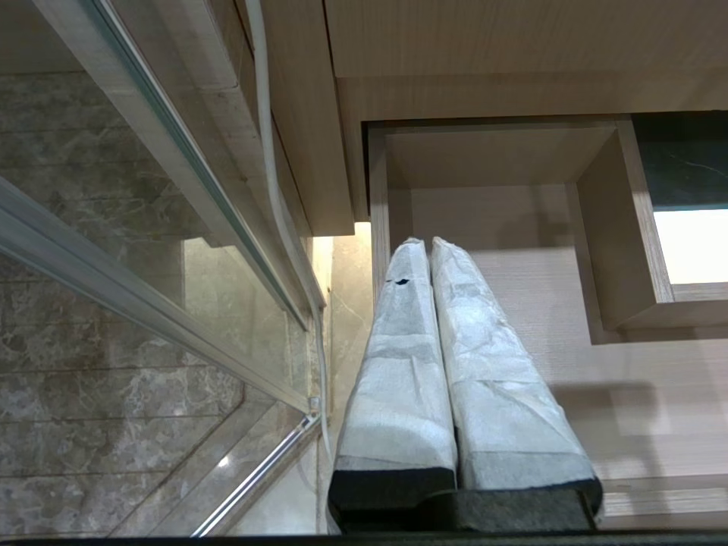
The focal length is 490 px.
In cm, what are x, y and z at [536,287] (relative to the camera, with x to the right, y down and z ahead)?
(20.3, 1.6, 57.1)

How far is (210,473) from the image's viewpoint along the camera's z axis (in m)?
0.752

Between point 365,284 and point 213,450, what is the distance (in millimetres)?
357

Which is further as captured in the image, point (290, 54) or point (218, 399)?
point (218, 399)

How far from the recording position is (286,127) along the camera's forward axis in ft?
1.452

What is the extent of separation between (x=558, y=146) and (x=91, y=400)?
2.532ft

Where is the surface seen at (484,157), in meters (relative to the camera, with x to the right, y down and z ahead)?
(0.136, -0.130, 0.553)

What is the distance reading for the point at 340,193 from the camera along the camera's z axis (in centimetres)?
55.9

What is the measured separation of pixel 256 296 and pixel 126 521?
0.484 metres

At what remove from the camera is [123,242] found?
23.8 centimetres

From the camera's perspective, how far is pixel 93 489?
2.446ft

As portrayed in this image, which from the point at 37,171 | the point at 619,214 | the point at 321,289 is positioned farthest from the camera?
the point at 321,289

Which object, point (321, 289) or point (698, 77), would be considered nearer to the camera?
point (698, 77)

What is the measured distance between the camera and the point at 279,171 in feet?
1.527

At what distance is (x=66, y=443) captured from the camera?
2.534 ft

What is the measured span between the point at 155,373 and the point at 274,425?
0.691 feet

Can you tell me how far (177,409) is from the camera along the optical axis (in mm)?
787
